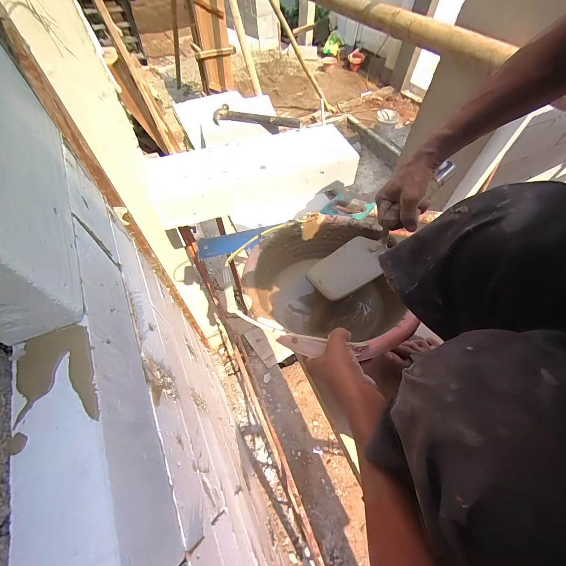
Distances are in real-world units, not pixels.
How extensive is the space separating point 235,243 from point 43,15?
558 mm

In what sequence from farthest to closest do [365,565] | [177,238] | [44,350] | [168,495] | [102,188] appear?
[365,565]
[177,238]
[102,188]
[168,495]
[44,350]

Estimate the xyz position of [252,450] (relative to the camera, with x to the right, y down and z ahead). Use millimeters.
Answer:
(-190, 1032, 1666)

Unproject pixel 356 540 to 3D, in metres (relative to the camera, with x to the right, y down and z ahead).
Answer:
(0.396, 1.393, 1.457)

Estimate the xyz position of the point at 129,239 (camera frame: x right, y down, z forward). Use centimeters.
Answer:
(-51.9, -14.7, 90.9)

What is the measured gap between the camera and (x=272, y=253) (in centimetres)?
50.7

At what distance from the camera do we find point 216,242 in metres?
0.718

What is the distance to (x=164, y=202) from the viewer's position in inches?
26.92

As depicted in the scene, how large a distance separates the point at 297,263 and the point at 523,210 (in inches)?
15.22

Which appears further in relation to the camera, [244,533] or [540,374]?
[244,533]

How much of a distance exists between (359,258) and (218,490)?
72.6cm

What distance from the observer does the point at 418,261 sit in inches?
11.21

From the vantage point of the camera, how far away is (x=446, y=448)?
0.152 m

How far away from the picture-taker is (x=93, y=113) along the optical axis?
2.251ft

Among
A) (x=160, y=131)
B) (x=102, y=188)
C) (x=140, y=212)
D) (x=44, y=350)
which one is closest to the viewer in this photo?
(x=44, y=350)

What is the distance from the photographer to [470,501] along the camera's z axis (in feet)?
0.474

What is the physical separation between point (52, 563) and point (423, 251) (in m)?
0.486

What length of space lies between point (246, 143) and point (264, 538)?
1.568m

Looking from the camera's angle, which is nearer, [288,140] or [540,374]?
[540,374]

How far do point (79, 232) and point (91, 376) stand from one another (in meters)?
0.294

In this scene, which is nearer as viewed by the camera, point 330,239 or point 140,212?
point 330,239

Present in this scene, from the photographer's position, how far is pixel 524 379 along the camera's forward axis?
0.469 feet

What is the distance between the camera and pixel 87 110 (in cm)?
67.6
